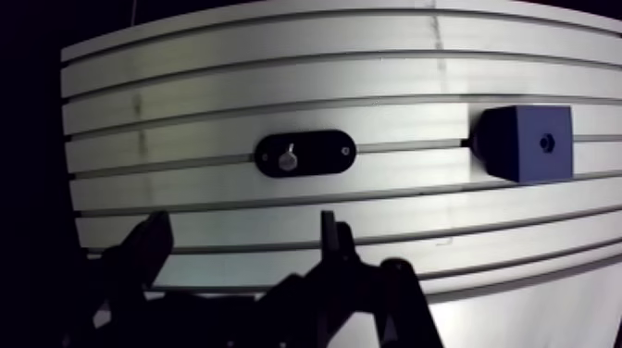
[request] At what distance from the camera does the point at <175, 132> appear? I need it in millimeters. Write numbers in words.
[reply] Three hundred seventy-four millimetres.
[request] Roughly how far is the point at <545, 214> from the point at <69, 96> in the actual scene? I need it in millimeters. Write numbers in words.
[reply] Six hundred twenty-four millimetres.
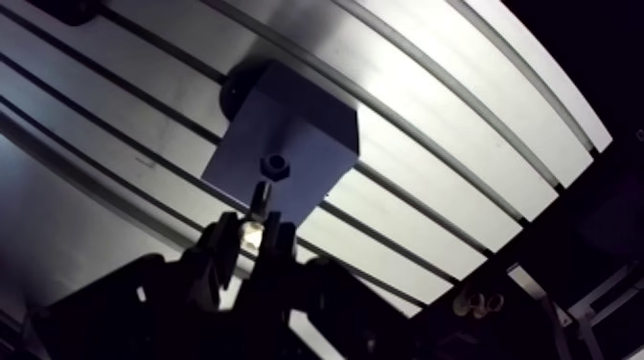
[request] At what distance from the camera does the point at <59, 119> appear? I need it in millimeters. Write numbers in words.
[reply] Two hundred ninety-two millimetres.
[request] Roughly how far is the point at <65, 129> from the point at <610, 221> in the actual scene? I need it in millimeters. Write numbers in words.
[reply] One thousand two hundred eighty-five millimetres.
